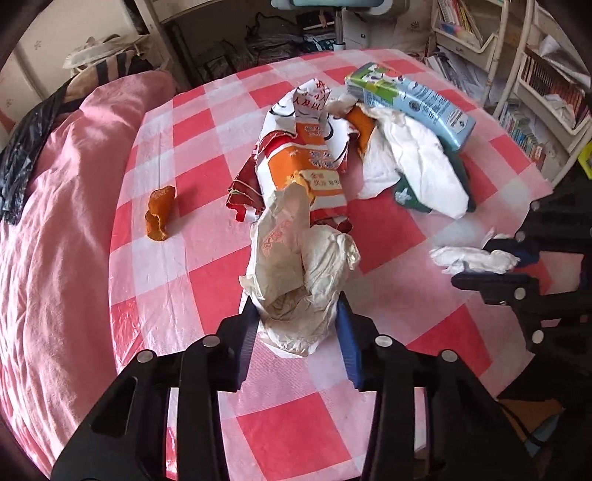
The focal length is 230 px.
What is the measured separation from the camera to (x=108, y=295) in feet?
0.49

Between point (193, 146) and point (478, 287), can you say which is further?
point (193, 146)

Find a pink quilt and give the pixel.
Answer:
[55, 207]

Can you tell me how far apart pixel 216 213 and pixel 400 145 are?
150 millimetres

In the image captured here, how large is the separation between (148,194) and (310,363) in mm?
209

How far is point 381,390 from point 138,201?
0.25m

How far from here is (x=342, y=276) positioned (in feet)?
0.35

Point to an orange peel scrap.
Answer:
(159, 214)

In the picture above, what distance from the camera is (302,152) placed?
15.5 cm

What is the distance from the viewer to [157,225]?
6.29 inches

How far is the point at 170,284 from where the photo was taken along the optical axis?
150 millimetres

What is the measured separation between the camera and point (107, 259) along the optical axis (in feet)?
0.55

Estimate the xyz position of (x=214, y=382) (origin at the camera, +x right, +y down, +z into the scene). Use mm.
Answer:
(-26, 46, 60)

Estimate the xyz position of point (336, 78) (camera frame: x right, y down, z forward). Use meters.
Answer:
(0.056, -0.216, 0.245)

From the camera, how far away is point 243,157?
19.6cm

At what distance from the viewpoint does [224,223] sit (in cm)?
16.8

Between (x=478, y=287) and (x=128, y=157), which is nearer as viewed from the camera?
(x=478, y=287)

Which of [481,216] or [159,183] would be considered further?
[159,183]

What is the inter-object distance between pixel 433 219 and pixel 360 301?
84 millimetres

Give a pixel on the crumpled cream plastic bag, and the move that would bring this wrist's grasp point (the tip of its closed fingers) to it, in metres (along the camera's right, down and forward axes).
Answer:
[299, 273], offset (0.003, -0.019, -0.022)
